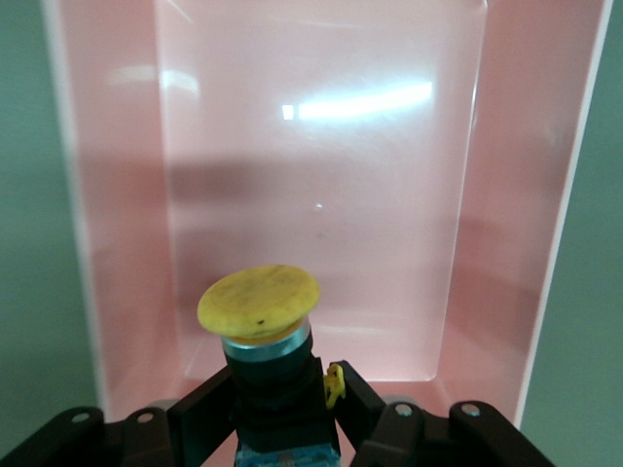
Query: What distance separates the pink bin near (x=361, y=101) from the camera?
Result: 26.0 cm
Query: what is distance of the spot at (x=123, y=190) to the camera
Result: 21.4 cm
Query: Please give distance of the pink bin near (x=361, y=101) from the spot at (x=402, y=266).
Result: 12.7 cm
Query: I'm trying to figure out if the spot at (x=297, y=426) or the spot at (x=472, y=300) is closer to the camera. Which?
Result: The spot at (x=297, y=426)
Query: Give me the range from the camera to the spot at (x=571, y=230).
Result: 29.3 cm
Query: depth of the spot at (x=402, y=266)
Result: 29.4 cm
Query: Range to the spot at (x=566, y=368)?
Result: 32.7 cm
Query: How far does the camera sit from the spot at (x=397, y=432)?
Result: 9.9 cm
